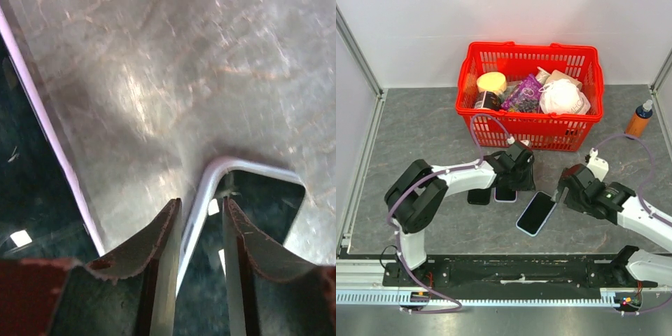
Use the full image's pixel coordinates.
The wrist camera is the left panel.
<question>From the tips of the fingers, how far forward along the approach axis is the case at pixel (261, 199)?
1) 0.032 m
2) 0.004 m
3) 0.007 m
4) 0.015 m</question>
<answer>1</answer>
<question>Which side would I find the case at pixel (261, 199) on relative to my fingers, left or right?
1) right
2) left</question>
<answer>1</answer>
